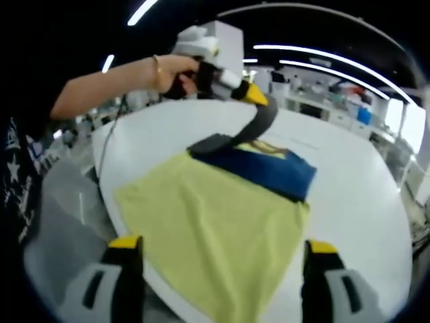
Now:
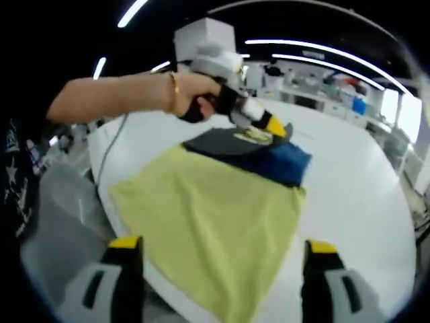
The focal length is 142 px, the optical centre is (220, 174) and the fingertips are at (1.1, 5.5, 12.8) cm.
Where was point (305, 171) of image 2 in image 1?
[309, 185]
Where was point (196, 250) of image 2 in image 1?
[199, 258]
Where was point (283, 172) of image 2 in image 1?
[288, 186]
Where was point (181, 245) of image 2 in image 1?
[183, 252]
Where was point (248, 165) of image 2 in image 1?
[253, 177]
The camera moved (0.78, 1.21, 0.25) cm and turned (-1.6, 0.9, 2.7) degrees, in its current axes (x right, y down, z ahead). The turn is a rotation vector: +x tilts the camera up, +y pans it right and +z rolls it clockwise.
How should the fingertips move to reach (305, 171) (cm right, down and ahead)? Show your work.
Same point in image 1: (309, 185)
Lens distortion: too large to triangulate
Depth by eye ≈ 26.5 cm
Right of the camera ≈ 18.1 cm
Down from the camera ≈ -0.6 cm
Offset = (right, down, depth) - fingertips = (18.1, -0.6, 26.5) - (1.1, 5.5, 12.8) = (17.0, -6.1, 13.7) cm
Between the fingers? no
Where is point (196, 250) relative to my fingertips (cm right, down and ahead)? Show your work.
Same point in image 1: (199, 258)
Lens distortion: too large to triangulate
Depth by eye ≈ 16.5 cm
Right of the camera ≈ -3.2 cm
Down from the camera ≈ 10.1 cm
Offset = (right, down, depth) - fingertips = (-3.2, 10.1, 16.5) - (1.1, 5.5, 12.8) = (-4.3, 4.6, 3.7) cm
Between the fingers? no
